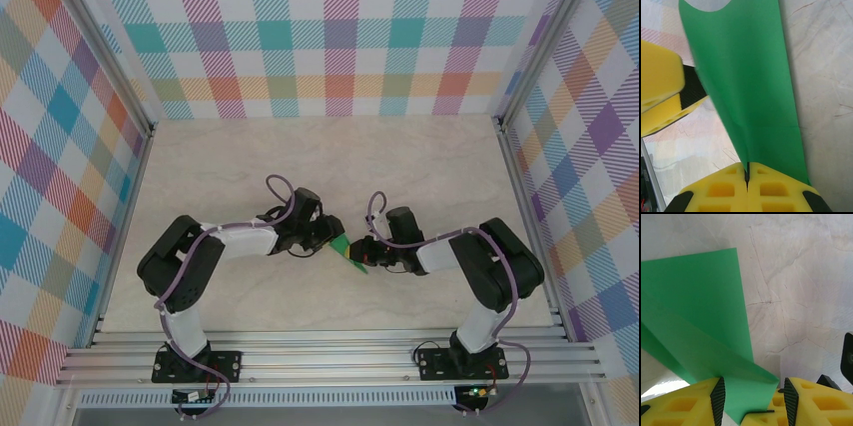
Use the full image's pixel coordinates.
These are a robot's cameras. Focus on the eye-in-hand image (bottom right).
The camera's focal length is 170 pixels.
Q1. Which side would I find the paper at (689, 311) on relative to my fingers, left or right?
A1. Left, I think.

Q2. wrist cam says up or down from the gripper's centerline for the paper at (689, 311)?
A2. I'd say up.

